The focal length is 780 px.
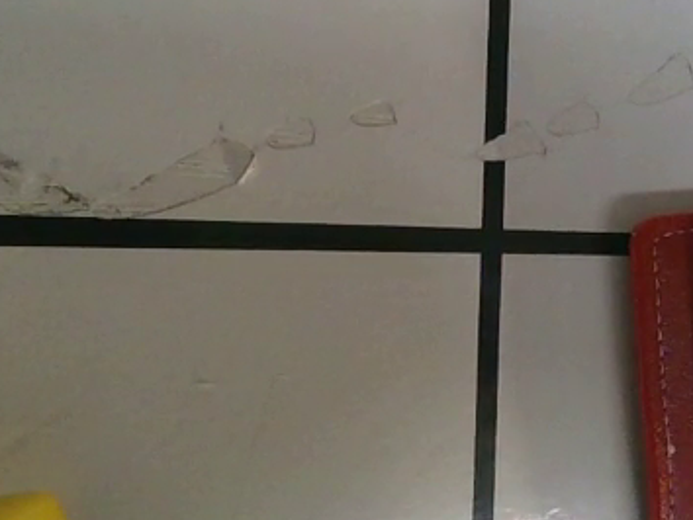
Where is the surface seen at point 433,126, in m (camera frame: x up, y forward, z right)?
(0.021, 0.119, 0.014)

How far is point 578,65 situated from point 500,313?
4.4cm

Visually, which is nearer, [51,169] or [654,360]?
[51,169]

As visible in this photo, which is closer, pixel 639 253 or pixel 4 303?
pixel 4 303

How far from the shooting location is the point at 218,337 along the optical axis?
111 millimetres

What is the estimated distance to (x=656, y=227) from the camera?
0.129 meters

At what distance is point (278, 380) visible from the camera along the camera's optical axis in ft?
0.373

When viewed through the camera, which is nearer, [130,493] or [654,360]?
[130,493]

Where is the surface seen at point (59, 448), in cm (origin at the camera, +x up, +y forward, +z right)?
(-2.4, 10.5, -3.7)

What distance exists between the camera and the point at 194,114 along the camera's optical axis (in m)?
0.108

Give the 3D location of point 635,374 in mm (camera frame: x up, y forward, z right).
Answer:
(-21, 134, 52)

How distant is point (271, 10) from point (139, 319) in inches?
1.83

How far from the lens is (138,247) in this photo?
0.351ft

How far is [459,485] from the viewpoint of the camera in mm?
124

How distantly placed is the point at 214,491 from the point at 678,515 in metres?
0.081

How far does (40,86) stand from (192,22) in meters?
0.021

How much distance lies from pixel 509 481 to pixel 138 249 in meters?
0.070

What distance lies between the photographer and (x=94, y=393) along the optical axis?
0.106 m

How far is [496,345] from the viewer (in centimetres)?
12.5

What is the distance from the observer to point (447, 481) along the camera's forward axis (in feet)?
0.403
